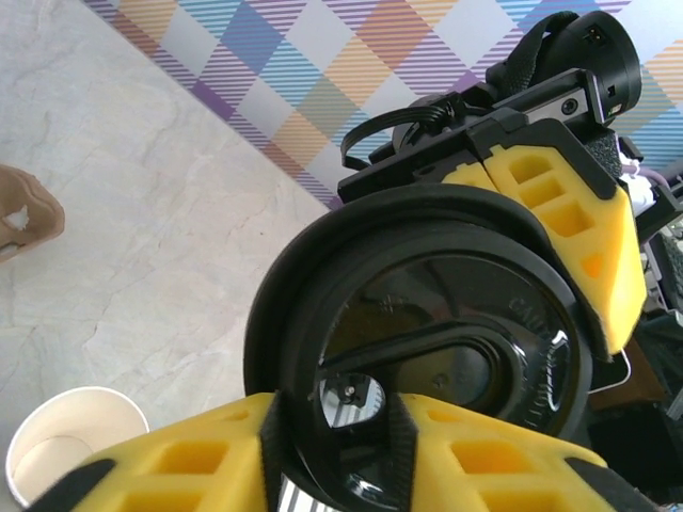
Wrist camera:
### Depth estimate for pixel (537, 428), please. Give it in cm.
10.1 cm

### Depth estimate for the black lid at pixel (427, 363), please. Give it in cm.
9.8 cm

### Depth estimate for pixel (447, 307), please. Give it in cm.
9.6 cm

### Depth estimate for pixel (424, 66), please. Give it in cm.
69.4 cm

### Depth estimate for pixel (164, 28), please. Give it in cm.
75.4 cm

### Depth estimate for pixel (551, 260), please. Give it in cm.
10.1 cm

